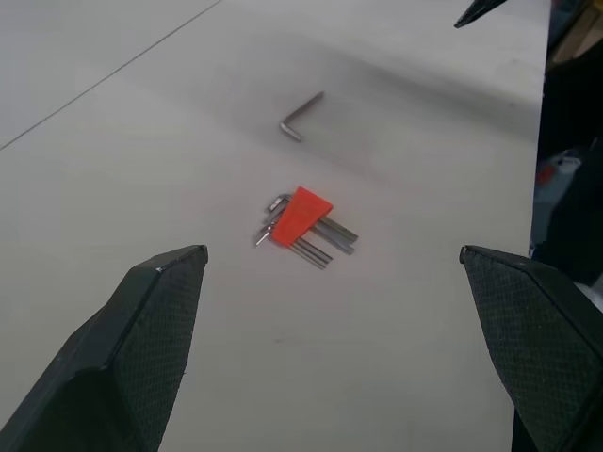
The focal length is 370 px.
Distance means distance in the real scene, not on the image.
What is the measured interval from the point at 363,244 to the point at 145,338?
0.204 meters

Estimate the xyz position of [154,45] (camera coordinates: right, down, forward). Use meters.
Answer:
(-0.146, -0.181, 0.367)

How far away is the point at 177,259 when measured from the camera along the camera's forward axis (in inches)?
3.28

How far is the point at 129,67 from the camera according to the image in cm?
34.2

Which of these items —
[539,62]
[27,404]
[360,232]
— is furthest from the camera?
[539,62]

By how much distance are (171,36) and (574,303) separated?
420mm

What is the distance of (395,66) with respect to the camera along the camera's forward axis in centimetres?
39.1

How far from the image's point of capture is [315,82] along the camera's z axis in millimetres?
357

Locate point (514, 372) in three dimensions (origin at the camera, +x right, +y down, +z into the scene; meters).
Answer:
(0.045, 0.031, 0.077)

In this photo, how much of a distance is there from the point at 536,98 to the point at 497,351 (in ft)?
1.364

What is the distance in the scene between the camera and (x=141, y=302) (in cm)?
6.6

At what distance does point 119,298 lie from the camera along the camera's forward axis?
0.068 meters

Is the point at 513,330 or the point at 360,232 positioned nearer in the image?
the point at 513,330

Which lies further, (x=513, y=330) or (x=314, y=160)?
(x=314, y=160)

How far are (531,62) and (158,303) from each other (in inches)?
20.94

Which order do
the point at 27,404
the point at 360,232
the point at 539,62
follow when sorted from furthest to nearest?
the point at 539,62 → the point at 360,232 → the point at 27,404

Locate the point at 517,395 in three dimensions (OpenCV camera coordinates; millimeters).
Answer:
(45, 35, 77)

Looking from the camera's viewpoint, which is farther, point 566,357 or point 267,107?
point 267,107

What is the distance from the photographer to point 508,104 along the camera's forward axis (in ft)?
1.260

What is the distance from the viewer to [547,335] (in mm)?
68

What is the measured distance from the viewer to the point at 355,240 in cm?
25.7
